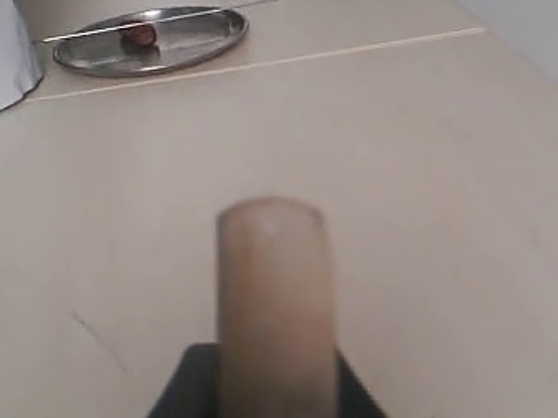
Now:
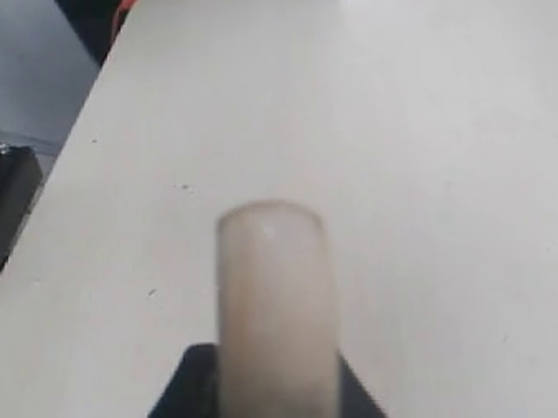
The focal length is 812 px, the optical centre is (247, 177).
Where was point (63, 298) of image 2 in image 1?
out of view
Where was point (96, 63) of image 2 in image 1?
out of view
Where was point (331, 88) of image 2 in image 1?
out of view
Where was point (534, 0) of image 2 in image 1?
[106, 137]
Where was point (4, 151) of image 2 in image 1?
out of view
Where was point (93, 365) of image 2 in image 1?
out of view
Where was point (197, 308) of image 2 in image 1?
out of view
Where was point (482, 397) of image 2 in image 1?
out of view
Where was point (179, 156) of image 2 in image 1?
out of view
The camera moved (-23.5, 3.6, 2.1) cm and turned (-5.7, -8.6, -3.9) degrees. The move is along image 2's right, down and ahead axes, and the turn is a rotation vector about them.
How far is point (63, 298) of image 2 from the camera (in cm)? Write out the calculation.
Match in image 1: out of view, so can't triangulate
Depth by eye: about 42.0 cm
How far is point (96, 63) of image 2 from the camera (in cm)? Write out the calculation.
Match in image 1: out of view, so can't triangulate
Depth by eye: about 138.3 cm
